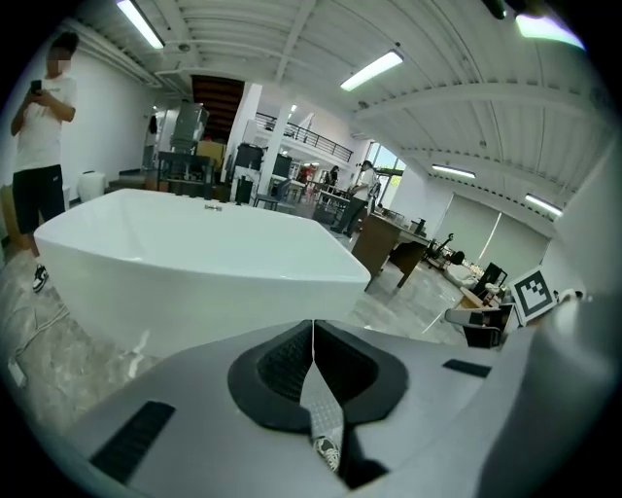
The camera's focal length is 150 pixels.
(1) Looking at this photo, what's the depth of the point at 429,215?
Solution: about 429.7 centimetres
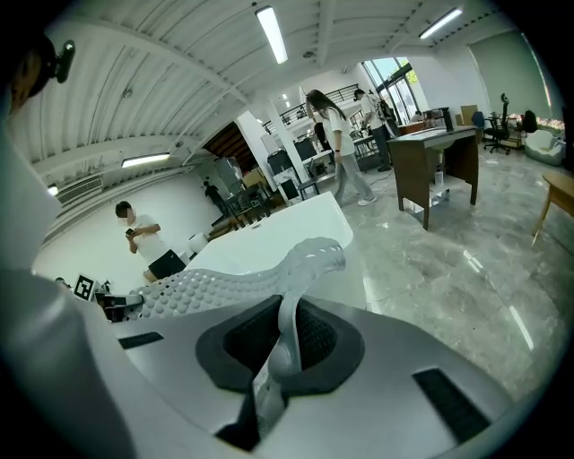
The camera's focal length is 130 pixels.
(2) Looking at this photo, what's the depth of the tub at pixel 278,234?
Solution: about 111.5 centimetres
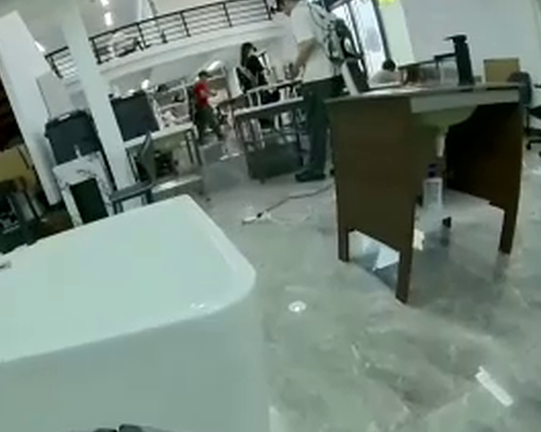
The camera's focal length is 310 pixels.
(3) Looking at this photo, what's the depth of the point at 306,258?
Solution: about 171.3 centimetres
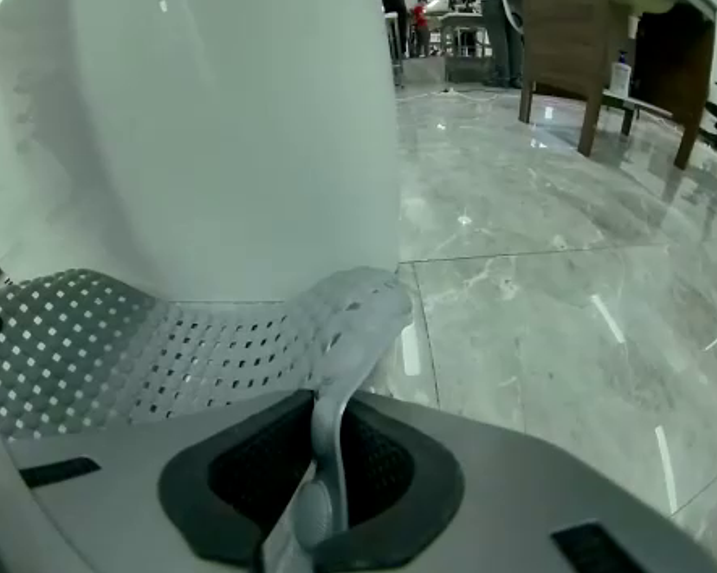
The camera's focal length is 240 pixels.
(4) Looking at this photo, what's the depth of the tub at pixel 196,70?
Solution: about 13.1 centimetres
